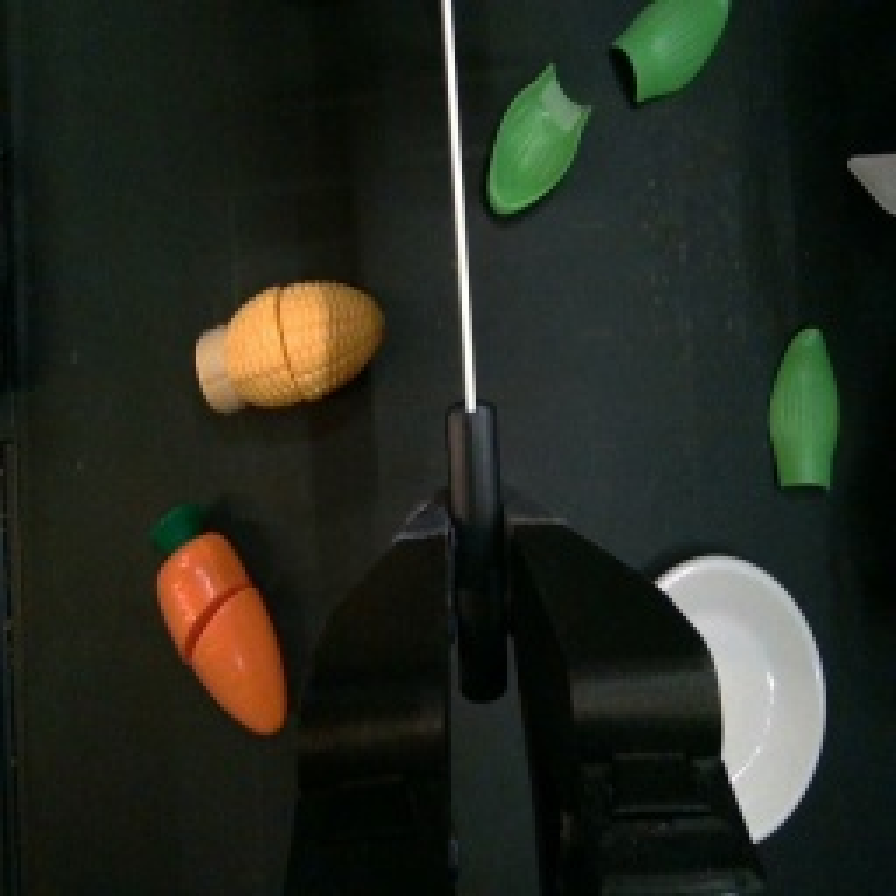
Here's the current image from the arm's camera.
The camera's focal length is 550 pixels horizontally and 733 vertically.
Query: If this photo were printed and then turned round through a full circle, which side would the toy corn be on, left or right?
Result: left
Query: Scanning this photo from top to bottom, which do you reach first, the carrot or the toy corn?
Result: the toy corn
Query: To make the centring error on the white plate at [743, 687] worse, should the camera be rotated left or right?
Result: left
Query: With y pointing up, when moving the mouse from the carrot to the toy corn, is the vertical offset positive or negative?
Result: positive
